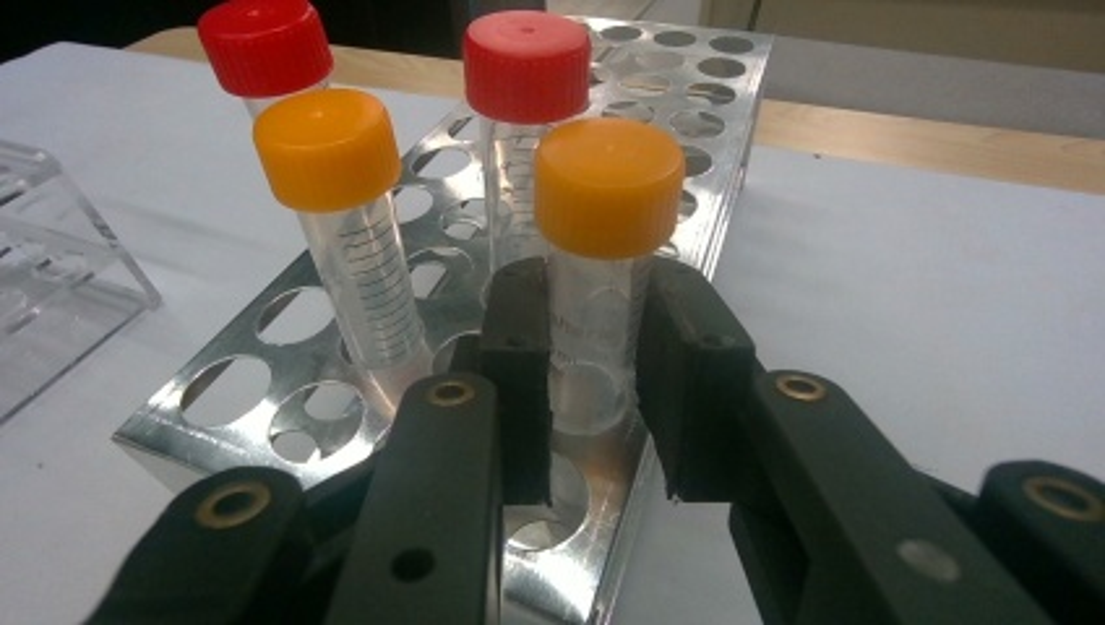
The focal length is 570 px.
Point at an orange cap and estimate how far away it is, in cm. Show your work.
Position in the image: (324, 136)
Edges: (263, 166), (392, 134)
Apparent size = √((392 − 263)² + (166 − 134)²) = 133 px
Real size ≈ 2.0 cm
Distance = focal length × real size ÷ apparent size = 570 × 2.0 ÷ 133 = 8.6 cm
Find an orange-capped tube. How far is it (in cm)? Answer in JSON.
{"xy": [608, 162], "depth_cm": 6.8}
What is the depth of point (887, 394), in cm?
20.1
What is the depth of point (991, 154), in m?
0.338
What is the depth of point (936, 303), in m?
0.231
